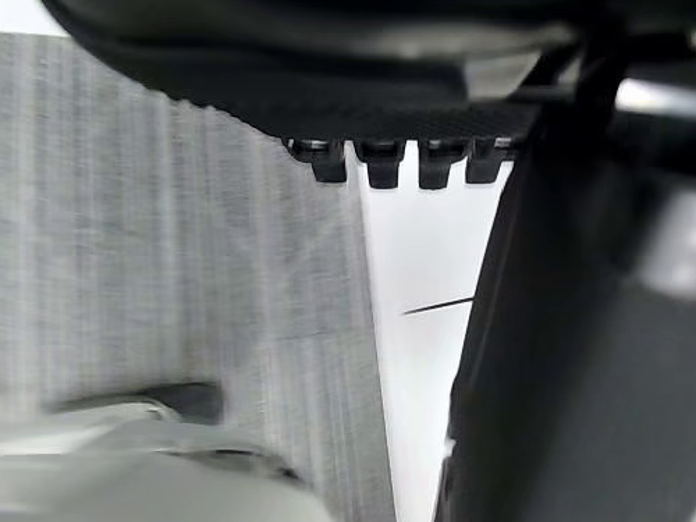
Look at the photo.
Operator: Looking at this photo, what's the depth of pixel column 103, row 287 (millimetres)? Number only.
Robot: 563
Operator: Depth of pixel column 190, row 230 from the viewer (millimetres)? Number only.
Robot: 600
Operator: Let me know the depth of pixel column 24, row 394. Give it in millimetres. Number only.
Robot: 523
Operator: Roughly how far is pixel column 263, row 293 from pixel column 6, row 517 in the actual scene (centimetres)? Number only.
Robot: 42.9
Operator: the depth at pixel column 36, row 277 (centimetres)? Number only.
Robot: 54.8
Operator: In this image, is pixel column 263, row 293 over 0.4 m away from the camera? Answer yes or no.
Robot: yes
